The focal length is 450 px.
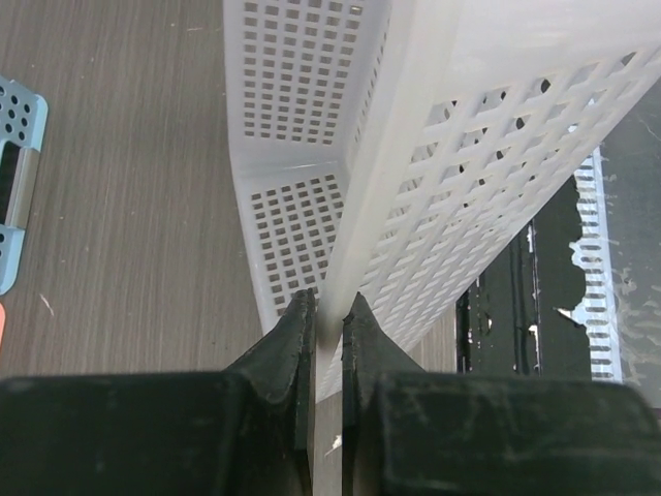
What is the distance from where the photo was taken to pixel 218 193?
0.427m

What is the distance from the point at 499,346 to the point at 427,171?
0.315 meters

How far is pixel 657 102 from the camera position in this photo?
421mm

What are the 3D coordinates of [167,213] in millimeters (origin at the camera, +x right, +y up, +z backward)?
(-155, 33, -425)

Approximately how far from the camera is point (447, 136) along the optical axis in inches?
4.03

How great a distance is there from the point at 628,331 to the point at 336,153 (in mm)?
290

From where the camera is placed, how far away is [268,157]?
1.139 feet

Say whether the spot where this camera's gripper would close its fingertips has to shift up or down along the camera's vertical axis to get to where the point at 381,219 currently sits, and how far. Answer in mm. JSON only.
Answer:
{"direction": "up", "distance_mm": 26}

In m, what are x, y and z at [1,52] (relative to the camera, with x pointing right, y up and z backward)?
(-0.351, 0.209, -0.476)

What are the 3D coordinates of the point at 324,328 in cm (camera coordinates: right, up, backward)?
(-0.1, -2.0, -10.9)

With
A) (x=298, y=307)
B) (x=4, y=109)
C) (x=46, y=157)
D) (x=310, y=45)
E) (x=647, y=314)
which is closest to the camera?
(x=298, y=307)

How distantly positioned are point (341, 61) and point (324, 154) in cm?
8.4

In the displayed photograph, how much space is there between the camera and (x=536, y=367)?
0.374 meters

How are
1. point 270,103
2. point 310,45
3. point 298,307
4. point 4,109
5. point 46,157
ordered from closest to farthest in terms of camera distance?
point 298,307 < point 310,45 < point 270,103 < point 4,109 < point 46,157

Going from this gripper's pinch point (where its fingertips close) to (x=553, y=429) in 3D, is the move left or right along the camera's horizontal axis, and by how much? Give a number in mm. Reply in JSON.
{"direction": "right", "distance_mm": 17}

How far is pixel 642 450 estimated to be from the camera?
0.030 m

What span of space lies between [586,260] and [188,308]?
1.172ft

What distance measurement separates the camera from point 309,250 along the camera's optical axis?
31.9 centimetres

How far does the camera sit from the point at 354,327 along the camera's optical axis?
4.32 inches

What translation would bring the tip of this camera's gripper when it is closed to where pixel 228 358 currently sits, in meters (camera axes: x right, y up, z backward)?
(-0.088, -0.078, -0.242)

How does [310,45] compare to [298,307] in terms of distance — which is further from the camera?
[310,45]

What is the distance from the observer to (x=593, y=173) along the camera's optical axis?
408 millimetres

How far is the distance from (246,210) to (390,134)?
26.7 cm

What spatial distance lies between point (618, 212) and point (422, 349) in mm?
217

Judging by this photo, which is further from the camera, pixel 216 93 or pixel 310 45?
pixel 216 93

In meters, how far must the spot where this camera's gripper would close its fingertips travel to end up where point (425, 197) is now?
0.051

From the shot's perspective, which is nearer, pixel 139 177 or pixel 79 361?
pixel 79 361
